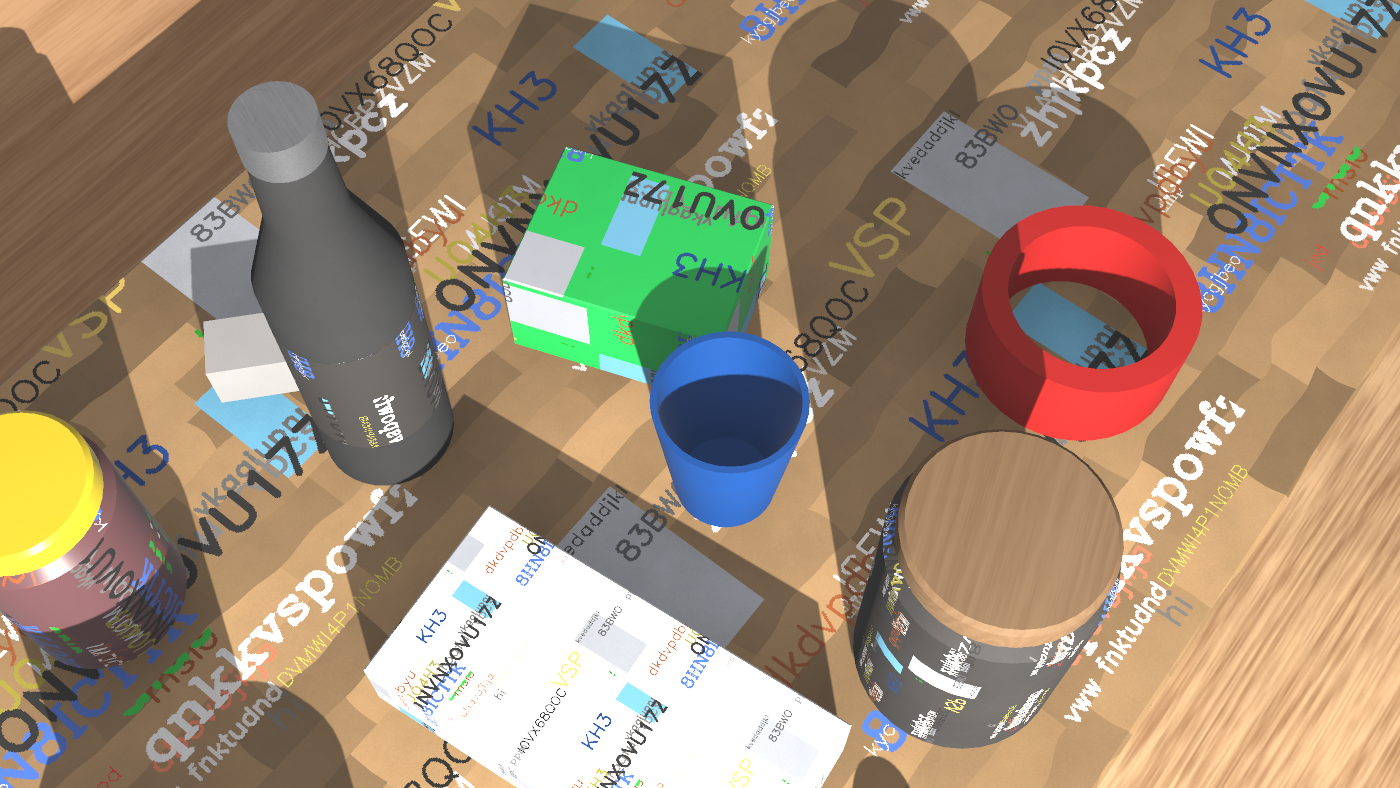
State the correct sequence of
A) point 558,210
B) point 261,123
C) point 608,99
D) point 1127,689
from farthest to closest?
point 608,99 → point 558,210 → point 1127,689 → point 261,123

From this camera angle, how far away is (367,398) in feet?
2.077

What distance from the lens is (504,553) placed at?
65.0 centimetres

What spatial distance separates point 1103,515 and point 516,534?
0.803ft

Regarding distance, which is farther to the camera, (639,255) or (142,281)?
(142,281)

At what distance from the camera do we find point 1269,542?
1.426 meters

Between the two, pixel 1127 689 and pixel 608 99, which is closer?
pixel 1127 689

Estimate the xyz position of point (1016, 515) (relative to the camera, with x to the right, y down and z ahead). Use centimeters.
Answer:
(11.3, 4.3, 55.1)

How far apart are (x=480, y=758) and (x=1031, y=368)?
0.953ft

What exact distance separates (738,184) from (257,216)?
9.55 inches

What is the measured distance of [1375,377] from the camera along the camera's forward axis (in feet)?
4.949

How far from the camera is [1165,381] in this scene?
690 millimetres

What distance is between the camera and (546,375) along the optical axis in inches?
28.90

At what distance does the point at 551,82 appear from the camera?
2.680 feet

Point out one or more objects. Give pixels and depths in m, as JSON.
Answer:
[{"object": "block", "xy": [245, 359], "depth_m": 0.705}, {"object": "cup", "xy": [728, 423], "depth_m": 0.706}]

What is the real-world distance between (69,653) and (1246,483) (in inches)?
20.56

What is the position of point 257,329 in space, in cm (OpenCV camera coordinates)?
(-20.4, -3.0, 71.2)

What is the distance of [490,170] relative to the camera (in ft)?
2.591
